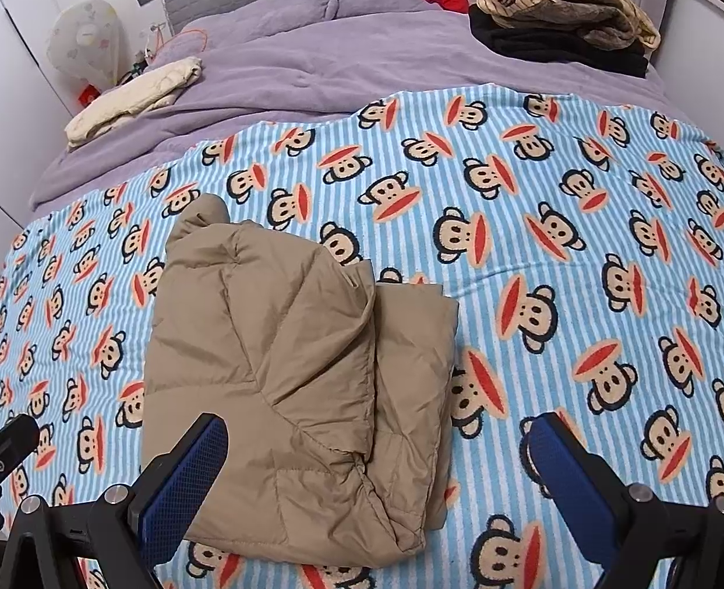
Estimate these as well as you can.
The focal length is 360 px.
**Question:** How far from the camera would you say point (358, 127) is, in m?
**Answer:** 0.525 m

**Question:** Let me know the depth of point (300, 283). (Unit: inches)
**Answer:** 11.5 in

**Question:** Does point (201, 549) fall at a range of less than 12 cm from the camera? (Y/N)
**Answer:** N

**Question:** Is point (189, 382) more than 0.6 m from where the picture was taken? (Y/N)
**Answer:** N

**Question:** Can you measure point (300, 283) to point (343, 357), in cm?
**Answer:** 7.1 cm

